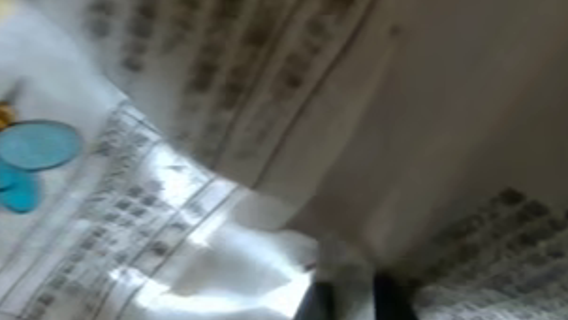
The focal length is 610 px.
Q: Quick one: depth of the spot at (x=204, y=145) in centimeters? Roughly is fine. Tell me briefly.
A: Estimated at 11 centimeters.
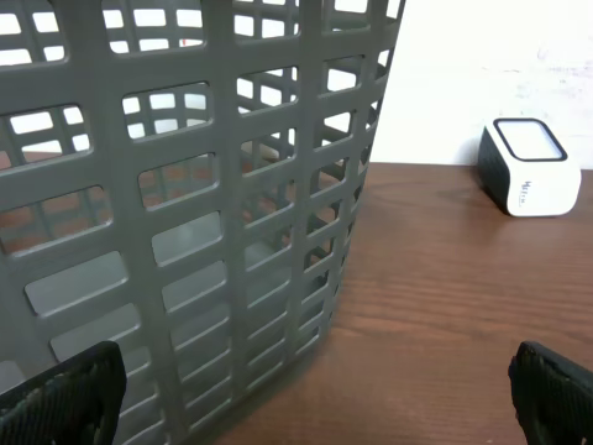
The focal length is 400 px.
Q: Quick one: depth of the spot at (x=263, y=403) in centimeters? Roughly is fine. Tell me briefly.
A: Estimated at 27 centimeters.
